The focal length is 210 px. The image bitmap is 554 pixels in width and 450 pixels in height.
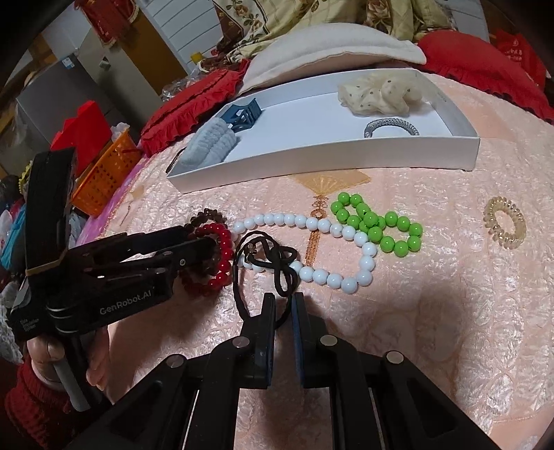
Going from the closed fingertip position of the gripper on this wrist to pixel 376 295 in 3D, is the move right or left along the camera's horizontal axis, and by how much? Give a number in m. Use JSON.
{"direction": "right", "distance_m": 0.055}

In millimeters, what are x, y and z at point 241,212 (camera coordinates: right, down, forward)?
(-34, -31, 190)

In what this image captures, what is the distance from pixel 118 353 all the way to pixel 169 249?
0.154 meters

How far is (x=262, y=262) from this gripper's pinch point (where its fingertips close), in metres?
0.030

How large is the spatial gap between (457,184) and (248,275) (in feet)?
0.590

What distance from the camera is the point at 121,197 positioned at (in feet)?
1.389

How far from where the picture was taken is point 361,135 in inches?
7.18

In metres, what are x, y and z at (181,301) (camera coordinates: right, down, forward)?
(-0.083, 0.047, 0.165)

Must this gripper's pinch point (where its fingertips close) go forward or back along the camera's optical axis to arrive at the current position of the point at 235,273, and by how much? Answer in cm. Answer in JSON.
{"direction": "forward", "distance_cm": 2.0}

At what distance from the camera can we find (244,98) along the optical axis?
31.0cm

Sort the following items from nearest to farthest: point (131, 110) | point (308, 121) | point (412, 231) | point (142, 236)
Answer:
point (412, 231)
point (142, 236)
point (308, 121)
point (131, 110)

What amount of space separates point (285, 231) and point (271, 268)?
0.033m

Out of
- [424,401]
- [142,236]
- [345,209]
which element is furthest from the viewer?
[142,236]

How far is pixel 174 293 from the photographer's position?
0.173m

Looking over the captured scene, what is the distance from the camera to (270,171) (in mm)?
192

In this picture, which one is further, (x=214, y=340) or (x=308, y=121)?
(x=308, y=121)

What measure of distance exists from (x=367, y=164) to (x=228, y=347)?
163 millimetres

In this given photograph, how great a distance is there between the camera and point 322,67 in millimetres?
312

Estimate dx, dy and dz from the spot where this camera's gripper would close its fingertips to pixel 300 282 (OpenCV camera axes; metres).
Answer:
(0.012, -0.013, 0.004)

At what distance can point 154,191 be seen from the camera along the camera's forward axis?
316 millimetres

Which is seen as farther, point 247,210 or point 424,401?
point 247,210

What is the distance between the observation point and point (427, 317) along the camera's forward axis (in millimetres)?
91

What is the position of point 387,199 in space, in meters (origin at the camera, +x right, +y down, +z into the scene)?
(0.079, -0.034, 0.139)

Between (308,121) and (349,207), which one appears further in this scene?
(308,121)

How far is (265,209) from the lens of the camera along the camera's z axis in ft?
0.593

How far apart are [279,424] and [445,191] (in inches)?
7.57

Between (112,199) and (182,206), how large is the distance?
0.453 metres
